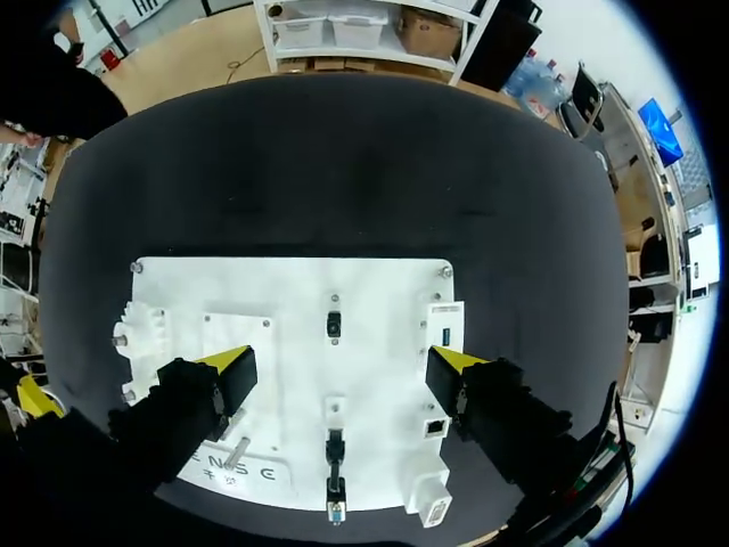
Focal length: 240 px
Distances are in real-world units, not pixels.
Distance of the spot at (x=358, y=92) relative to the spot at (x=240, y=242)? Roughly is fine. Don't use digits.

One hundred ninety-four millimetres.

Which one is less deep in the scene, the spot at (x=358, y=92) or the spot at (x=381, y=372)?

The spot at (x=381, y=372).

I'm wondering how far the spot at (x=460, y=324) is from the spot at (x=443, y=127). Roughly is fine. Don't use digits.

One hundred ninety-five millimetres.

